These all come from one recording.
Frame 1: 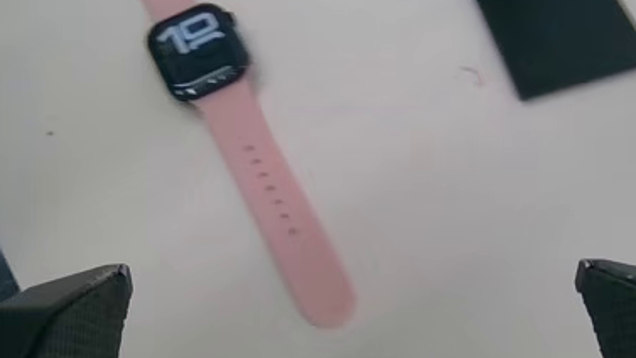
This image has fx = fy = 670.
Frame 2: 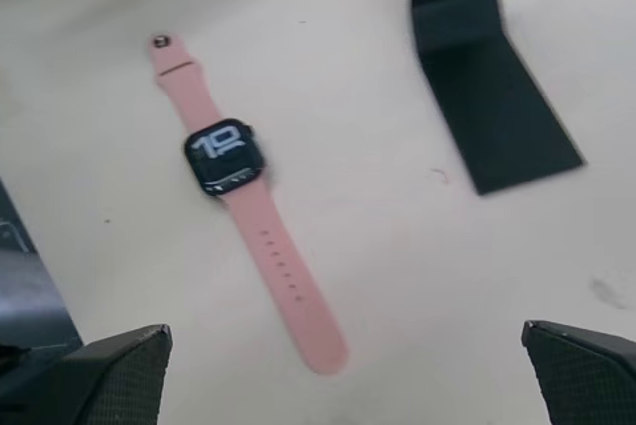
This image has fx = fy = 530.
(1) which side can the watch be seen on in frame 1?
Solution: left
